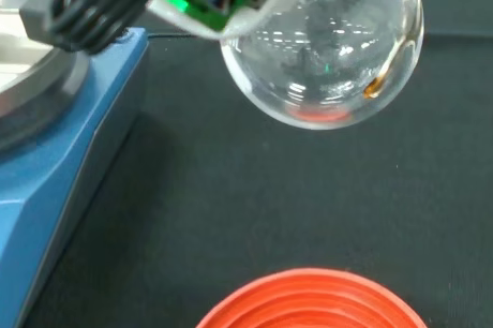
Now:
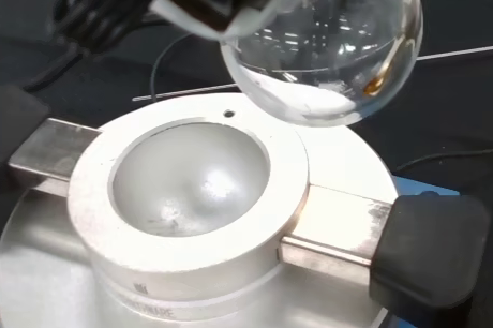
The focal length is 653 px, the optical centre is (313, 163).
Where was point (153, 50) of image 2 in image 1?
out of view
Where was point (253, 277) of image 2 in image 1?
out of view
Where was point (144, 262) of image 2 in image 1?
out of view
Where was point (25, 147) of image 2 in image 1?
out of view
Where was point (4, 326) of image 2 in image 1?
out of view
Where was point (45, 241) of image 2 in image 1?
out of view
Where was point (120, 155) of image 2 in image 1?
out of view
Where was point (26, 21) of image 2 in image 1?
out of view
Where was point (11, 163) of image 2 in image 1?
out of view
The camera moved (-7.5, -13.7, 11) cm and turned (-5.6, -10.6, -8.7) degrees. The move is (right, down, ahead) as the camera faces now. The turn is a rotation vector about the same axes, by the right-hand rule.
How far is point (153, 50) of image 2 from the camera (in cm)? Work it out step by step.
In image 1: out of view, so can't triangulate
Depth by eye ≈ 45.7 cm
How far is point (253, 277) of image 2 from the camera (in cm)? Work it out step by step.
In image 1: out of view, so can't triangulate
Depth by eye ≈ 19.7 cm
